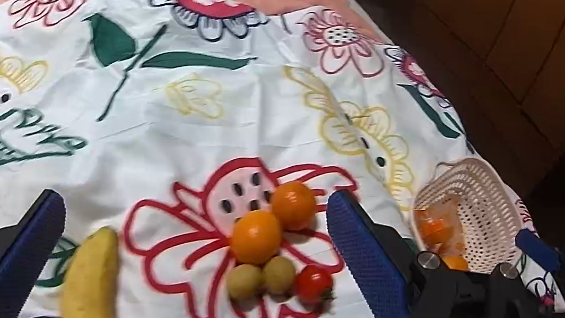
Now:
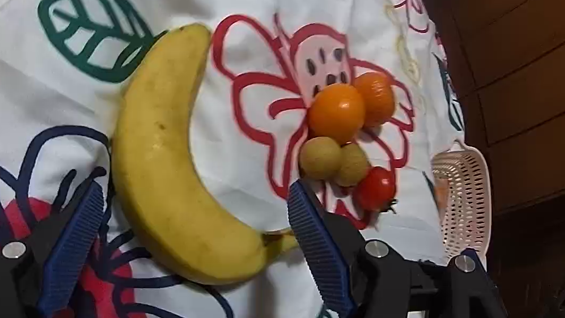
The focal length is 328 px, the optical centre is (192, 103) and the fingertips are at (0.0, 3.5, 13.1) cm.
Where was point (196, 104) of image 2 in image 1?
[118, 282]
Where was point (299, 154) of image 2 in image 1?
[227, 284]
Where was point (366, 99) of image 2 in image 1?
[279, 214]
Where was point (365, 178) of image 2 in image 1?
[294, 282]
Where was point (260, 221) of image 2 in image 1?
out of view
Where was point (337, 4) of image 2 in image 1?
[244, 132]
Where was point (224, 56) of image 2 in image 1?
[134, 239]
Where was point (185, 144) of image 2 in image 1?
[103, 313]
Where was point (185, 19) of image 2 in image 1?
[99, 223]
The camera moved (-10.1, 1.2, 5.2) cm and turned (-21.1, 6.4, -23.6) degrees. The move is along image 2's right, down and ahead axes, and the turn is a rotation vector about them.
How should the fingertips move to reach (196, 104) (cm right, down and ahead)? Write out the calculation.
Same point in image 1: (118, 282)
Lens distortion: too large to triangulate
Estimated depth ≈ 15.3 cm
Right of the camera = (x − centre x) × depth ÷ focal length = (196 − 192) × 15.3 ÷ 328 = 0.2 cm
Down from the camera = (y − centre y) × depth ÷ focal length = (104 − 103) × 15.3 ÷ 328 = 0.0 cm
From the fingertips = (right, down, depth) − fingertips = (0.2, 0.0, 15.3) − (0.0, 3.5, 13.1) = (0.2, -3.5, 2.2) cm
Would closing now pinch that exact spot? no
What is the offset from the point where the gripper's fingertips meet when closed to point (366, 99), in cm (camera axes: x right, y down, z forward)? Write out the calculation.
Same point in image 1: (279, 214)
Lens distortion: too large to triangulate
Estimated depth ≈ 20.6 cm
Right of the camera ≈ 12.1 cm
Down from the camera ≈ -0.3 cm
From the fingertips = (right, down, depth) − fingertips = (12.1, -0.3, 20.6) − (0.0, 3.5, 13.1) = (12.1, -3.8, 7.5) cm
Would closing now pinch that exact spot? no
